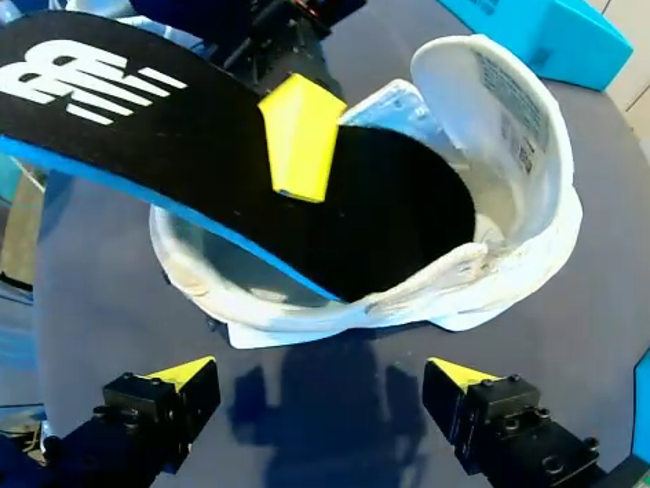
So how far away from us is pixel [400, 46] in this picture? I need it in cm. 29.2
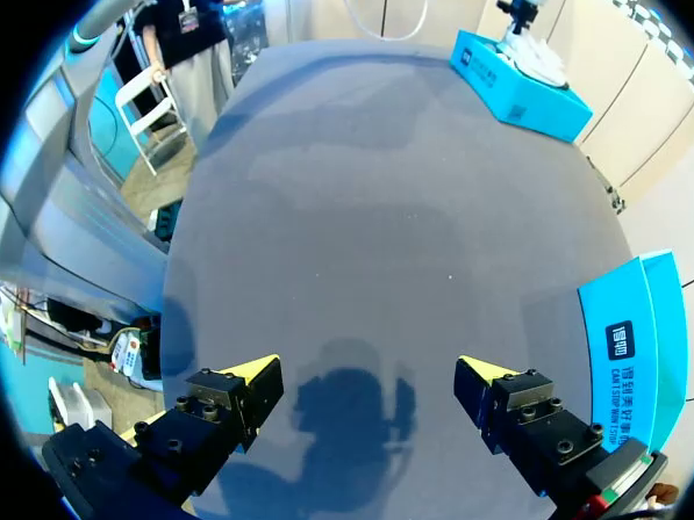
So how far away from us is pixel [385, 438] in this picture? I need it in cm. 21.4
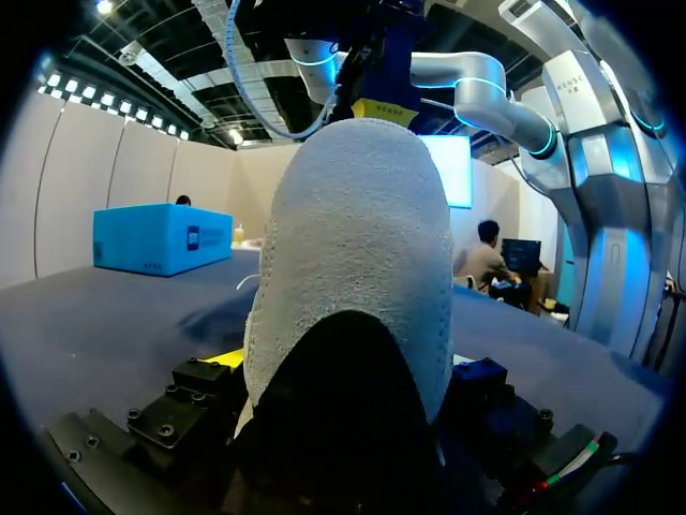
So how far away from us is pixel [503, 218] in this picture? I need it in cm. 222.9
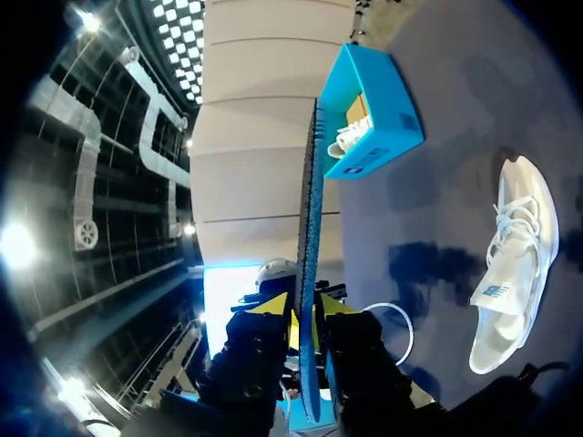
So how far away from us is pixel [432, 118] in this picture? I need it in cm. 29.5
